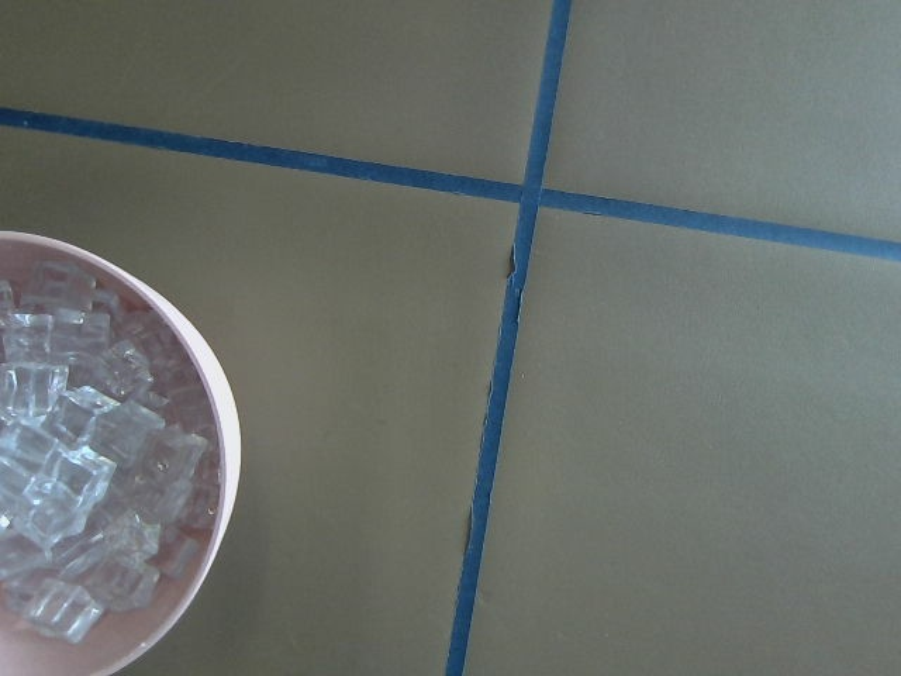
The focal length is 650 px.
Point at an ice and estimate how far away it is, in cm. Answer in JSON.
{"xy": [61, 609], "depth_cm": 31.3}
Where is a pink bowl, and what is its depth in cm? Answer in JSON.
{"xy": [120, 637], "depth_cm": 30.5}
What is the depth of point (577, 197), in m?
0.37
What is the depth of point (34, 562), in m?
0.32
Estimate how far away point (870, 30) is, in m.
0.36
